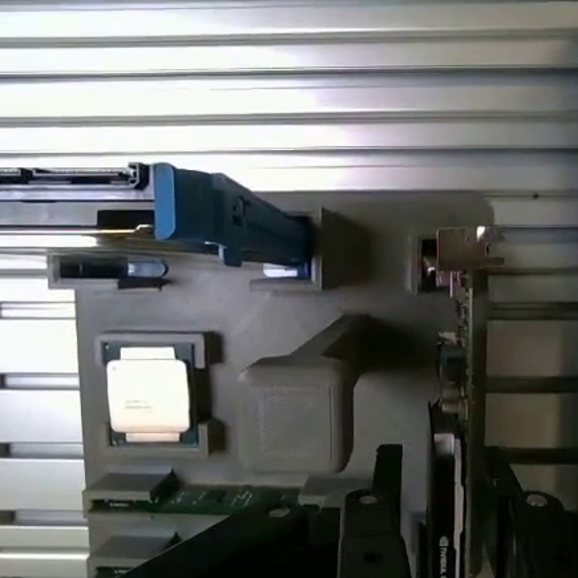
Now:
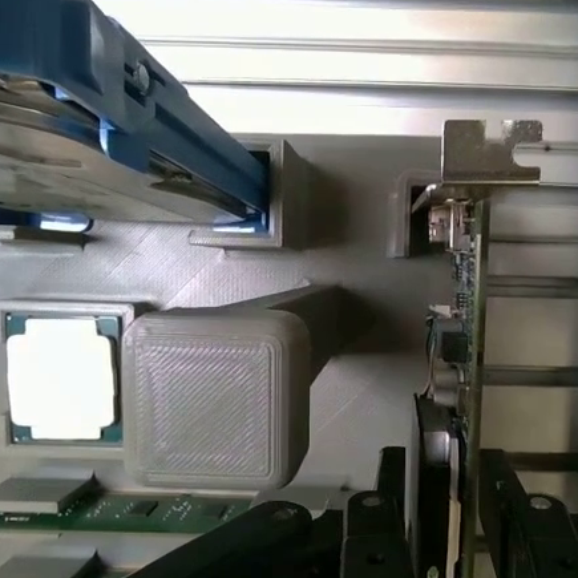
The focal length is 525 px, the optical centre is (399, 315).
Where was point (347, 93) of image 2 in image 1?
[369, 157]
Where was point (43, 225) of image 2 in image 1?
[130, 272]
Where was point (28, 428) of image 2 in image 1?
[123, 434]
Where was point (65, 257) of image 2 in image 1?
[147, 296]
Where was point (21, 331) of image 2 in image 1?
[117, 357]
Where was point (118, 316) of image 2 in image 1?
[192, 344]
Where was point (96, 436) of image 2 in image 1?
[176, 439]
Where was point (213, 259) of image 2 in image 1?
[264, 296]
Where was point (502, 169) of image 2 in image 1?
[480, 259]
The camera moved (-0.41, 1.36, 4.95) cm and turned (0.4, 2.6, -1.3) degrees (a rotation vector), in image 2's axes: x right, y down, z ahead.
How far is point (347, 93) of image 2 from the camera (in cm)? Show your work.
Match in image 1: (369, 157)
Lens distortion: small
Corrected for the turn = (369, 157) rotated by (-0.4, -2.6, 1.3) degrees = (349, 160)
Shift in y = 160 - 93 = 67 px
Pixels from centre = 160 - 315 = -155 px
Depth = (focal length · move down - pixels from centre · move ahead) / shift = (525 · 1.36 - (-155) · 4.95) / 67 = (714 - (-767.25)) / 67 = 1481.25 / 67 = 22.1 cm
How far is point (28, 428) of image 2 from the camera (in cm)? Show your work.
Match in image 1: (123, 434)
Lens distortion: small
Corrected for the turn = (123, 434) rotated by (-0.4, -2.6, 1.3) degrees = (89, 434)
Shift in x = 89 - 28 = 61 px
Pixels from centre = 89 - 399 = -310 px
Depth = (focal length · move right - pixels from centre · move ahead) / shift = (525 · (-0.41) - (-310) · 4.95) / 61 = (-215.25 - (-1534.5)) / 61 = 1319.25 / 61 = 21.6 cm
